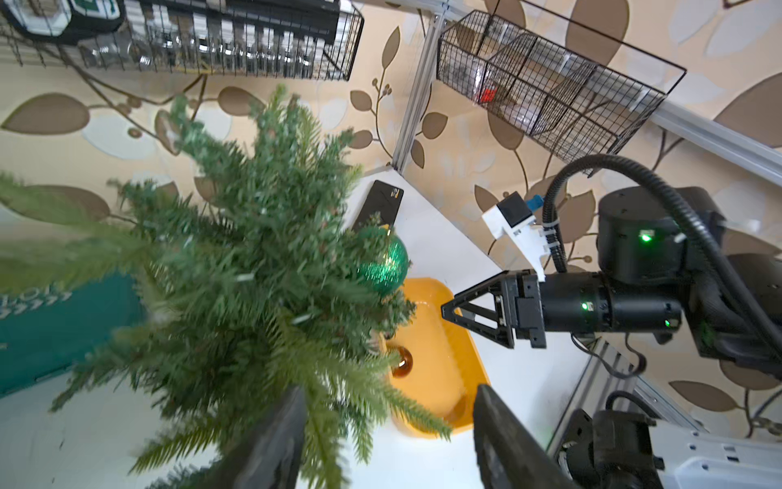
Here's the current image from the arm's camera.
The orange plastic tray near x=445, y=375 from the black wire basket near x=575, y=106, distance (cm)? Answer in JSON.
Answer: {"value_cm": 52.8}
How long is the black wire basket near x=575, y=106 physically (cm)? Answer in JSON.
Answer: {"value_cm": 37.3}
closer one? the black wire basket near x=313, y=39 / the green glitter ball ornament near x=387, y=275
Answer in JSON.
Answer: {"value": "green glitter ball ornament"}
